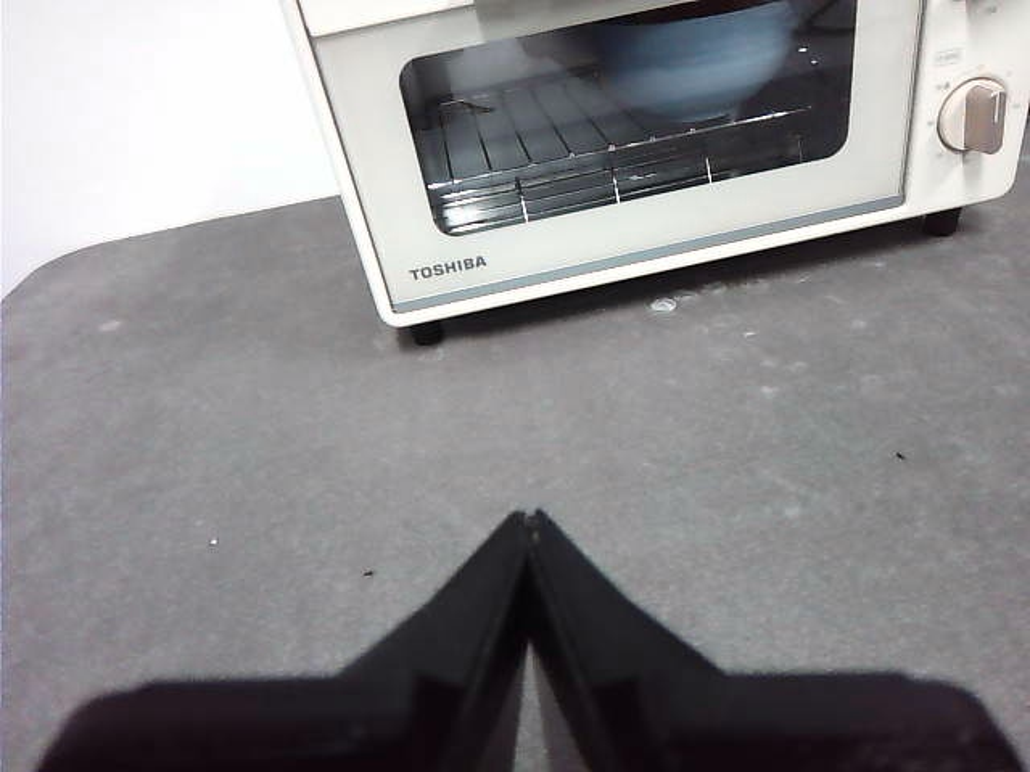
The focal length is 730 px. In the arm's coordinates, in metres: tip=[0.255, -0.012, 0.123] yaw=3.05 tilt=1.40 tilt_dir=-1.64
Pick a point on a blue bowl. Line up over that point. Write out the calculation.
Blue bowl: at (697, 49)
Going straight down, the gripper lands: below the image
Error right in the image ≈ 0.091 m
Error up in the image ≈ 0.291 m
Image right, in the arm's axes = (cos(yaw), sin(yaw)) = (cos(3.05), sin(3.05)) = (-0.996, 0.091)
Image up, in the arm's axes = (-sin(yaw), cos(yaw)) = (-0.091, -0.996)
Move = error right × image right + error up × image up = 0.091 × (-0.996, 0.091) + 0.291 × (-0.091, -0.996) = (-0.117, -0.282) m
Goal = tip + move = (0.255, -0.012) + (-0.117, -0.282) = (0.138, -0.294) m
Distance to move = √((-0.117)² + (-0.282)²) = 0.305 m
Lined up before moving (within 0.02 m)? 0.305 ≥ 0.02, so no
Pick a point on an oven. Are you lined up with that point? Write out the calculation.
Oven: at (642, 160)
Going straight down, the gripper lands: below the image
Error right in the image ≈ 0.060 m
Error up in the image ≈ 0.287 m
Image right, in the arm's axes = (cos(yaw), sin(yaw)) = (cos(3.05), sin(3.05)) = (-0.996, 0.091)
Image up, in the arm's axes = (-sin(yaw), cos(yaw)) = (-0.091, -0.996)
Move = error right × image right + error up × image up = 0.060 × (-0.996, 0.091) + 0.287 × (-0.091, -0.996) = (-0.086, -0.280) m
Goal = tip + move = (0.255, -0.012) + (-0.086, -0.280) = (0.169, -0.292) m
Distance to move = √((-0.086)² + (-0.280)²) = 0.293 m
Lined up (within 0.02 m)? 0.293 ≥ 0.02, so no
